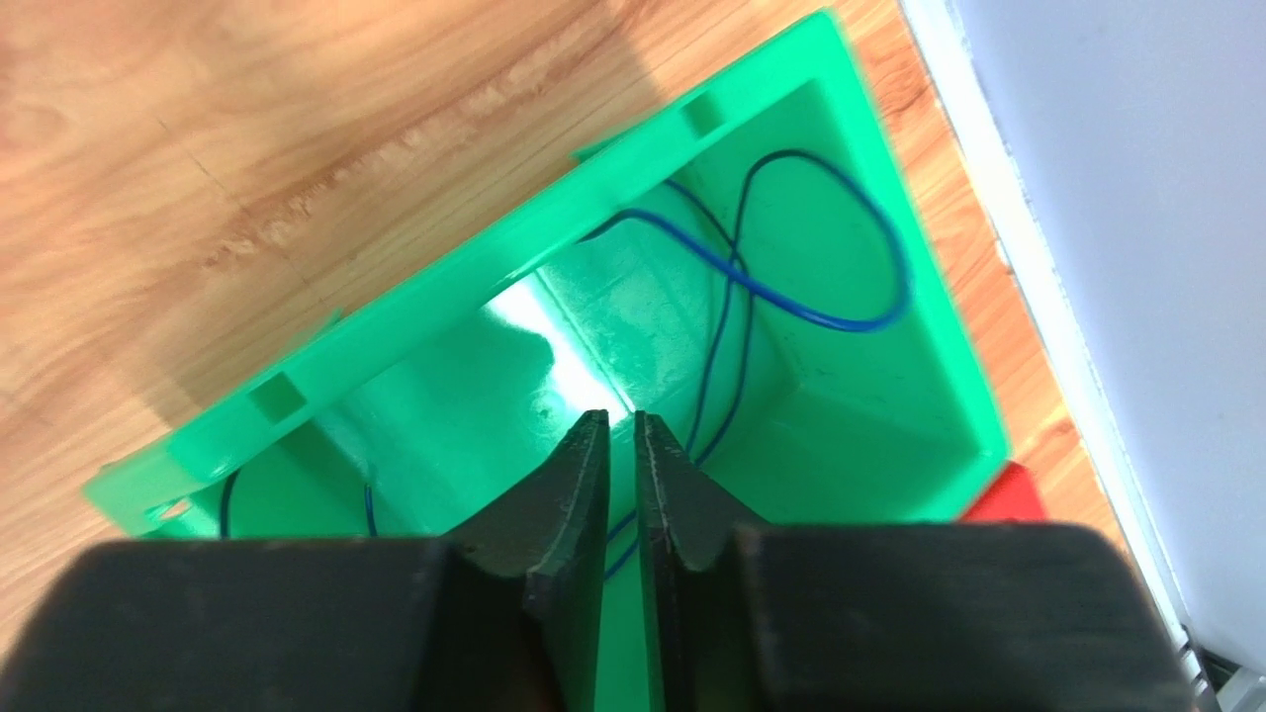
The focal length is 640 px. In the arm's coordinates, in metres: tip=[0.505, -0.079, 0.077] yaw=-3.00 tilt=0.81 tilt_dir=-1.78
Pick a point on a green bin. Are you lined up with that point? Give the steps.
Green bin: pixel (547, 327)
Spot straight below the gripper: (567, 388)
Offset right in the picture ≈ -0.006 m
Offset up in the picture ≈ 0.019 m
Picture right, in the arm's axes = (cos(yaw), sin(yaw)) = (cos(-3.00), sin(-3.00)) = (-0.990, -0.141)
Picture up, in the arm's axes = (-sin(yaw), cos(yaw)) = (0.141, -0.990)
Move = offset right · picture right + offset up · picture up = -0.006 · (-0.990, -0.141) + 0.019 · (0.141, -0.990) = (0.009, -0.018) m
Goal = tip + move = (0.505, -0.079) + (0.009, -0.018) = (0.514, -0.097) m
Distance to move = √(0.009² + (-0.018)²) = 0.02012 m
Lined up (within 0.02 m)? 0.02012 ≥ 0.02, so no
